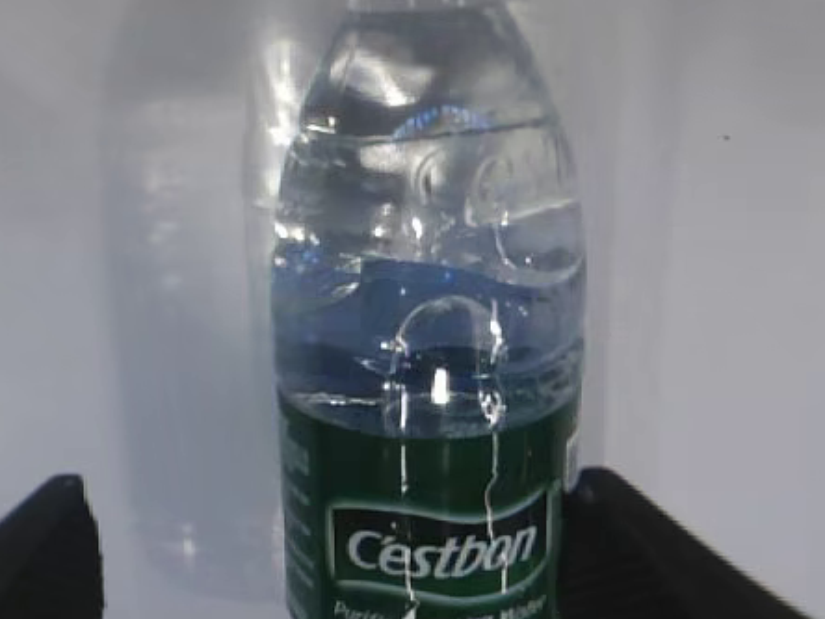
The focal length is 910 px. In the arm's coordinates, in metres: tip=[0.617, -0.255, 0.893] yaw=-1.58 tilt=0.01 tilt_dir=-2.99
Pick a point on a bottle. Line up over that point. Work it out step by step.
Bottle: at (424, 452)
Where the gripper would land: (322, 356)
Error right in the picture ≈ 0.017 m
Error up in the picture ≈ -0.016 m
Picture right, in the arm's axes = (cos(yaw), sin(yaw)) = (cos(-1.58), sin(-1.58)) = (-0.009, -1.000)
Picture up, in the arm's axes = (-sin(yaw), cos(yaw)) = (1.000, -0.009)
Move = error right × picture right + error up × picture up = 0.017 × (-0.009, -1.000) + (-0.016) × (1.000, -0.009) = (-0.016, -0.017) m
Goal = tip + move = (0.617, -0.255) + (-0.016, -0.017) = (0.601, -0.272) m
Distance to move = √((-0.016)² + (-0.017)²) = 0.023 m
Lined up already (within 0.02 m)? 0.023 ≥ 0.02, so no
